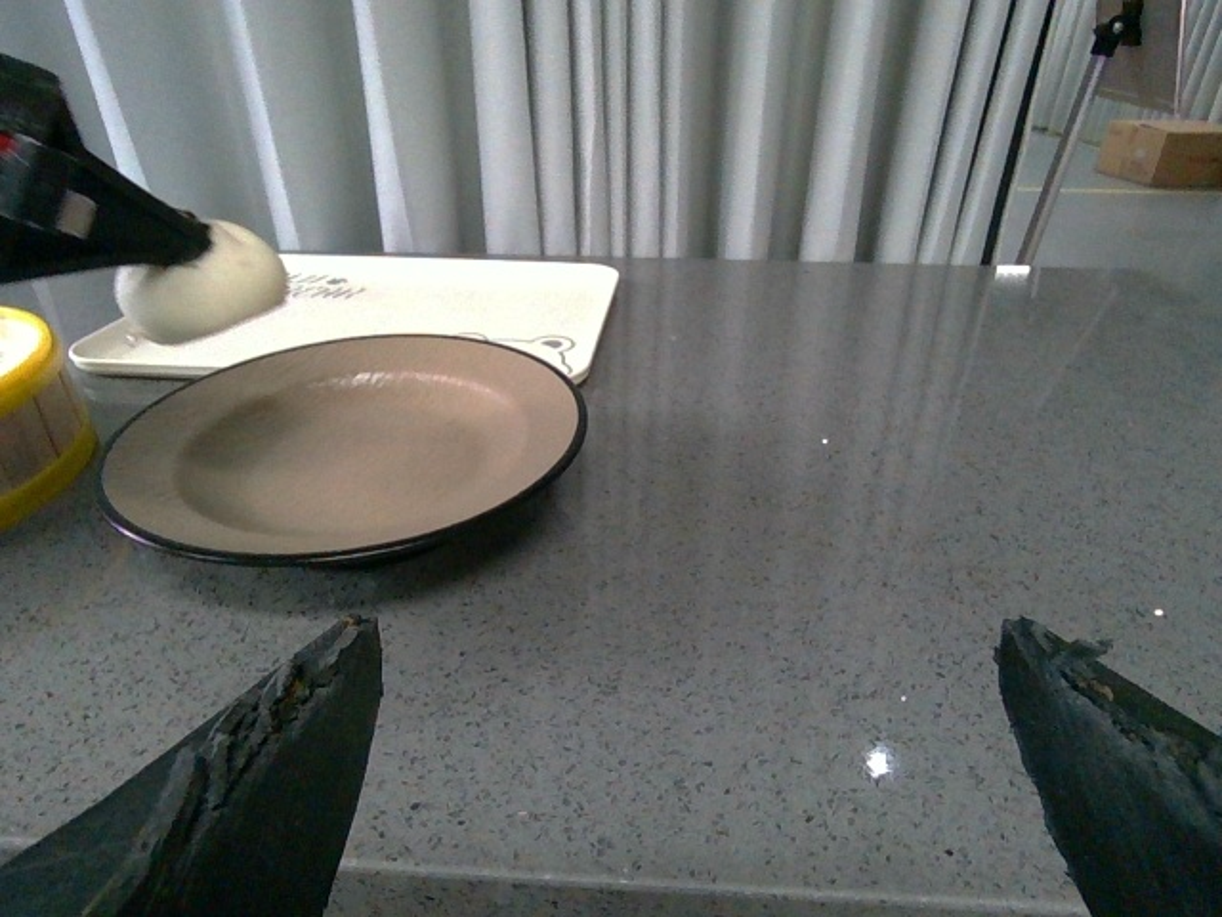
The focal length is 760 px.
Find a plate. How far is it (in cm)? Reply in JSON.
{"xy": [354, 449], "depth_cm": 40.4}
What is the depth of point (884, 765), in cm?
25.6
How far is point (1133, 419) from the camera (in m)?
0.480
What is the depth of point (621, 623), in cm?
31.8
